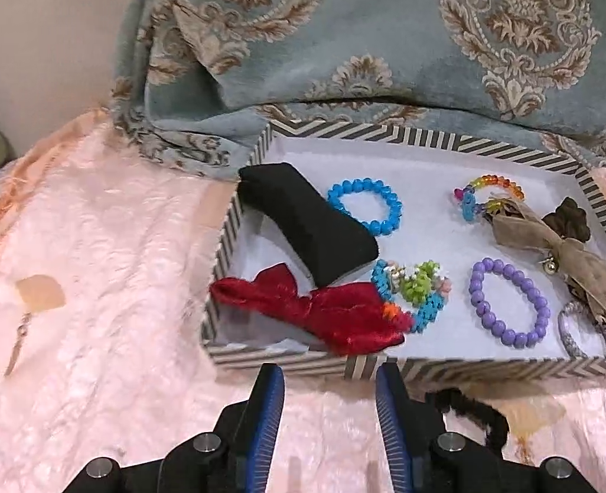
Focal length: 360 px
Operator: i need the depth for point (415, 195)
(1) 16.4 cm
(2) 30.1 cm
(3) 55.1 cm
(4) 100.9 cm
Robot: 2
Operator: Range to point (164, 354)?
(1) 20.4 cm
(2) 35.6 cm
Robot: 1
Operator: What's the distance from my viewpoint to point (386, 331)?
(1) 7.0 cm
(2) 18.2 cm
(3) 11.3 cm
(4) 4.4 cm
Robot: 2
